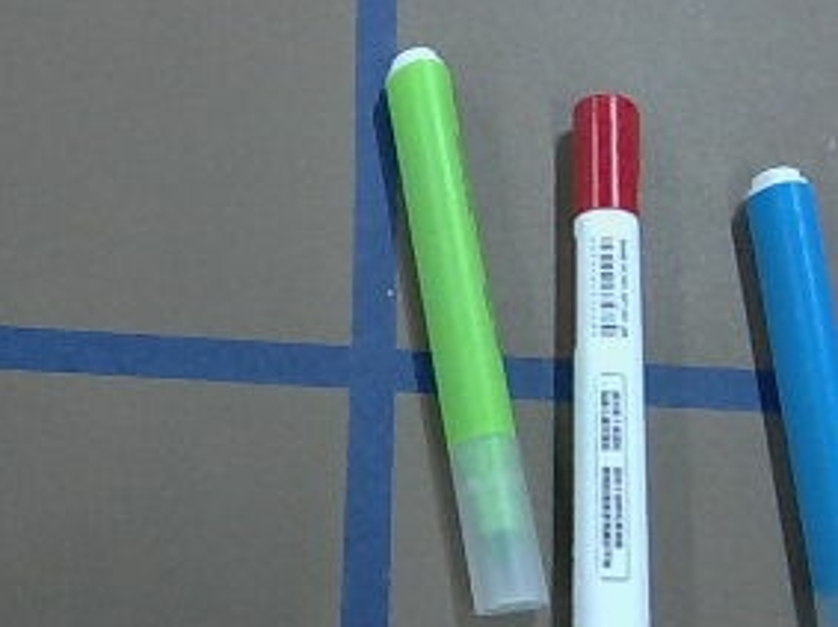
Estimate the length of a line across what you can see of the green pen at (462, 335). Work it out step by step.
Physical size ≈ 13.1 cm
Edge pixels: (411, 52), (512, 610)
Apparent size = √((512 − 411)² + (610 − 52)²) = 567 px
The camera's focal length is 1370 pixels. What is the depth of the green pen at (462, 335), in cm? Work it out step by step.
Distance = focal length × physical size ÷ apparent size = 1370 × 13.1 ÷ 567 = 31.7 cm
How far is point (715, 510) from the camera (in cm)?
29.7
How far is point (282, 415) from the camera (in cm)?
30.0
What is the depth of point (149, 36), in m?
0.337
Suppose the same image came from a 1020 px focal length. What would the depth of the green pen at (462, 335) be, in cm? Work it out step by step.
Distance = focal length × physical size ÷ apparent size = 1020 × 13.1 ÷ 567 = 23.6 cm
